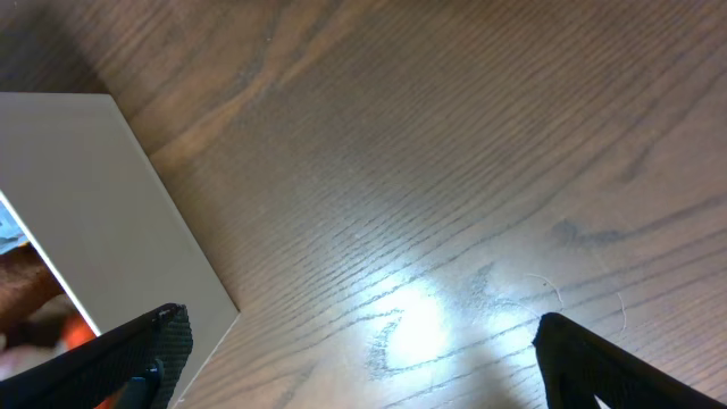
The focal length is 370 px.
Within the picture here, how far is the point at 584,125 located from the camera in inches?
9.01

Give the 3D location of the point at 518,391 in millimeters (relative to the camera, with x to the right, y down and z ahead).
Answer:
(123, 147, 285)

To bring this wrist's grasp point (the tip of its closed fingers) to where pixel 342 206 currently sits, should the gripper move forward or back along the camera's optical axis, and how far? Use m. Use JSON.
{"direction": "forward", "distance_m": 0.163}

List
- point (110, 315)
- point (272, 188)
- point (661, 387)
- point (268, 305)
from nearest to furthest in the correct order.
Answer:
point (661, 387)
point (110, 315)
point (272, 188)
point (268, 305)

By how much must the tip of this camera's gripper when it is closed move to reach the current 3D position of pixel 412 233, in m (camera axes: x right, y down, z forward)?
(0.037, -0.014, 0.164)

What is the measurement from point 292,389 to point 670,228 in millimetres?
302

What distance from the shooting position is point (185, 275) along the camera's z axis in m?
0.247

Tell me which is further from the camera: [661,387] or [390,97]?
[390,97]

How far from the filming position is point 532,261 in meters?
0.256

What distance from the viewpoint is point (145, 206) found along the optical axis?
236 millimetres

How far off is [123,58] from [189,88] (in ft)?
0.157

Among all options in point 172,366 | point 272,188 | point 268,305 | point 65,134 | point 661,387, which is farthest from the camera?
point 268,305

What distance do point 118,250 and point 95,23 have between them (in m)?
0.155

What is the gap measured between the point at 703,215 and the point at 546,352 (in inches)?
9.02

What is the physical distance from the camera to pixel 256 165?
0.255m

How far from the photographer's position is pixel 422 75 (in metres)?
0.230

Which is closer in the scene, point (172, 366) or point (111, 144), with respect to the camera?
point (172, 366)

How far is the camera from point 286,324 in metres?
0.288

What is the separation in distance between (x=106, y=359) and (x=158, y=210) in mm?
202

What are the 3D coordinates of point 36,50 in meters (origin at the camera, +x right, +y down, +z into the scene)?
(-0.219, -0.103, 0.247)

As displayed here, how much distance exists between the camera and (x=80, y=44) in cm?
24.3

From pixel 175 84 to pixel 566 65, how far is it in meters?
0.249

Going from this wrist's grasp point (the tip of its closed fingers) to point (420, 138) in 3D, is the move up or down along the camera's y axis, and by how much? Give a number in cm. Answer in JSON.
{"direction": "up", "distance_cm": 7.7}

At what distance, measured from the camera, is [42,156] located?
0.184m

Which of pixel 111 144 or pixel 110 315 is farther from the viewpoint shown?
pixel 111 144

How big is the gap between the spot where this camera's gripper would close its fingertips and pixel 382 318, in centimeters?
19.2

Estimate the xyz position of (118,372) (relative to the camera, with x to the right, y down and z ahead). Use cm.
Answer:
(-4.5, 3.2, 6.8)
